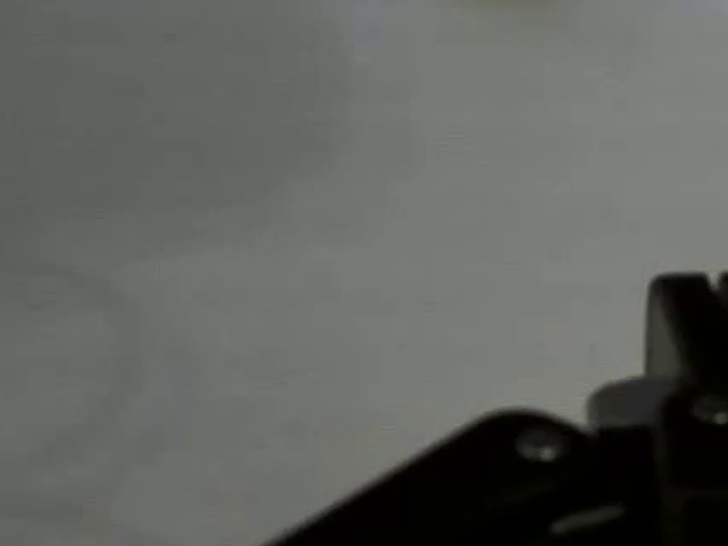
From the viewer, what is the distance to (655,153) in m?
0.46

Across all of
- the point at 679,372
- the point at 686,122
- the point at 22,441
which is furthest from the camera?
the point at 686,122

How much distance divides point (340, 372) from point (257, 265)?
0.04 metres

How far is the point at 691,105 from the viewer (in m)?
0.48

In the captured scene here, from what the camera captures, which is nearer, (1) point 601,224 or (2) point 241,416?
(2) point 241,416

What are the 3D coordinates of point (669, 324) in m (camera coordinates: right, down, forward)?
(0.039, 0.007, 0.154)

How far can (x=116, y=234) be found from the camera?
342mm

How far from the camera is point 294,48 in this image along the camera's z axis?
397 mm

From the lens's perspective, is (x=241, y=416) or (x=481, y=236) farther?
(x=481, y=236)

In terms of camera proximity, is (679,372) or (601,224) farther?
(601,224)

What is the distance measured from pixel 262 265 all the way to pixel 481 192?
0.09 meters

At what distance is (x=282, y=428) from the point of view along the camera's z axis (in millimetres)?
337

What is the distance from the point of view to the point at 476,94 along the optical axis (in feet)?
1.39

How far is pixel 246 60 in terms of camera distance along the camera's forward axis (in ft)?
1.26

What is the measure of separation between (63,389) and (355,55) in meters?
0.15

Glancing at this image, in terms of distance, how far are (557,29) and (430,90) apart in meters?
0.07

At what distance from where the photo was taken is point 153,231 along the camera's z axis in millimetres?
347

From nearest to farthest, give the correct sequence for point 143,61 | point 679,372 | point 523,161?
point 679,372 < point 143,61 < point 523,161

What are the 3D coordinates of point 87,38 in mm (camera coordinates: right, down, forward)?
(-78, -67, 365)

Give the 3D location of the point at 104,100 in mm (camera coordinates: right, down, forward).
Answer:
(-72, -49, 359)

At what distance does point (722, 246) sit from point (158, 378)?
0.732 ft

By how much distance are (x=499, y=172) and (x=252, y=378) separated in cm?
12.2

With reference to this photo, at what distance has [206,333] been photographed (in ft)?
1.12
